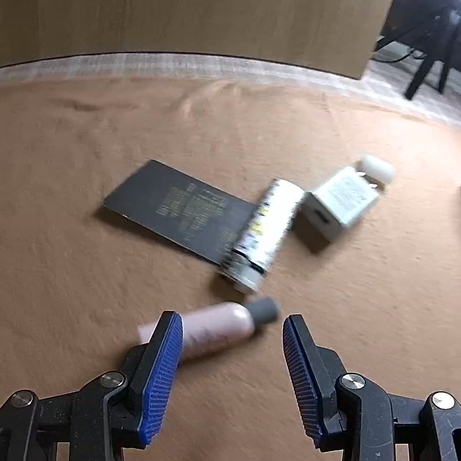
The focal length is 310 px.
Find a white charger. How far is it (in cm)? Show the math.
Position in the image: (340, 203)
Opposite edges: (323, 182), (357, 223)
Apparent span = sqrt((357 - 323)**2 + (223 - 182)**2) = 53 px
Physical span ~ 3.4 cm
Depth = focal length * physical span / apparent span = 310 * 3.4 / 53 = 19.9 cm
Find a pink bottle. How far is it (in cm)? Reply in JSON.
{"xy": [213, 327], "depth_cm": 14.2}
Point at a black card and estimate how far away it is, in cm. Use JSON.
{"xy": [175, 207], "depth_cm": 18.8}
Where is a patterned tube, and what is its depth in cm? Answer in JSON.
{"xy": [263, 233], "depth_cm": 18.1}
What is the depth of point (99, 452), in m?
0.050
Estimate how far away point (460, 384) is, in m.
0.167
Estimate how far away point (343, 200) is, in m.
0.192
